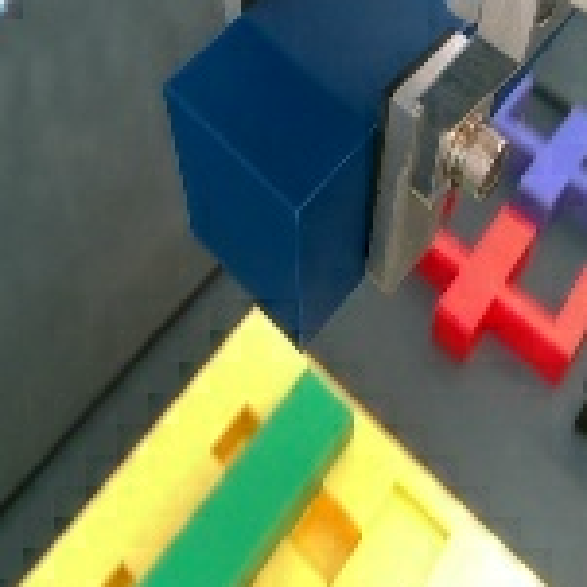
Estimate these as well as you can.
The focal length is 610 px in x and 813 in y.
Prompt: Is it the spot at (417, 472) or the spot at (138, 110) that's farther from the camera? Answer in a sentence.
Response: From the camera's viewpoint, the farther of the spot at (417, 472) and the spot at (138, 110) is the spot at (138, 110).

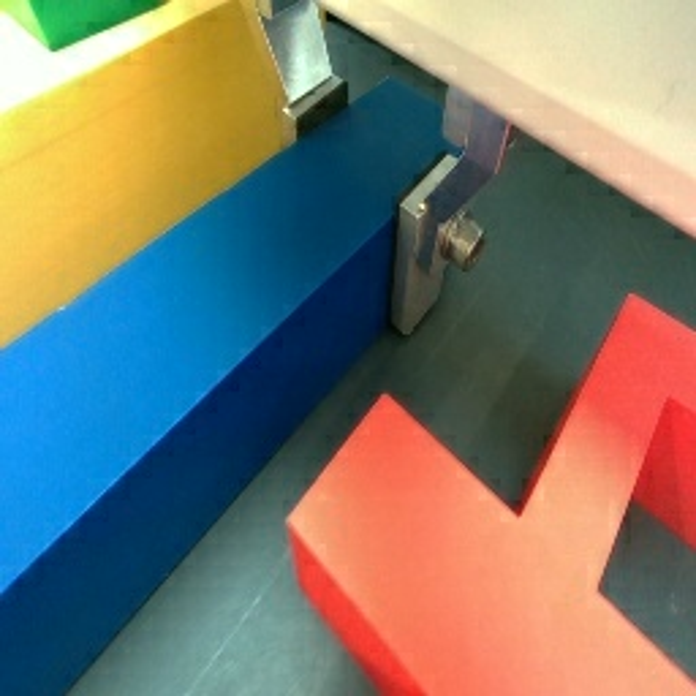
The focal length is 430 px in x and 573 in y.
Prompt: Is it the spot at (145, 395) or the spot at (504, 297) that's farther from the camera? Answer in a sentence.
Response: From the camera's viewpoint, the farther of the spot at (145, 395) and the spot at (504, 297) is the spot at (504, 297).

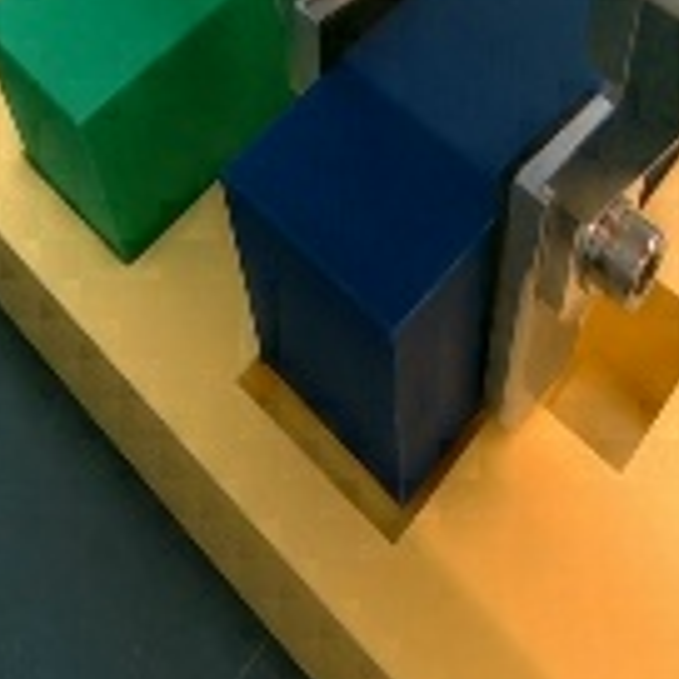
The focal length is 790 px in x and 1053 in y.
Prompt: Is it the spot at (656, 401) or the spot at (12, 431) that's farther from the camera? Answer in a sentence.
Response: From the camera's viewpoint, the farther of the spot at (656, 401) and the spot at (12, 431) is the spot at (12, 431).

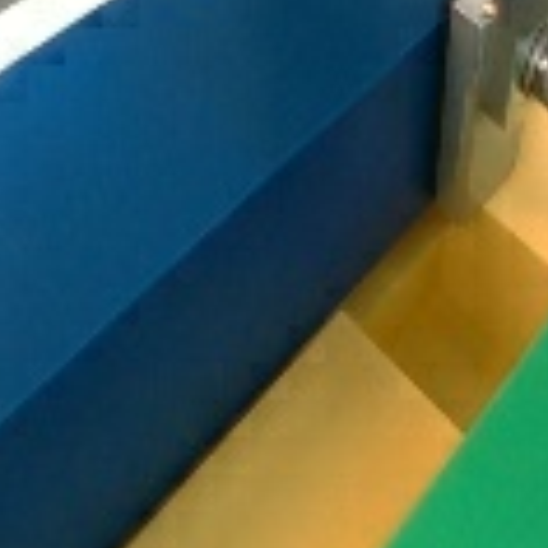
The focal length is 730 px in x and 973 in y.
Prompt: Is it the spot at (503, 267) or the spot at (466, 536) that's farther from the camera? Answer in a sentence.
Response: From the camera's viewpoint, the farther of the spot at (503, 267) and the spot at (466, 536) is the spot at (503, 267).

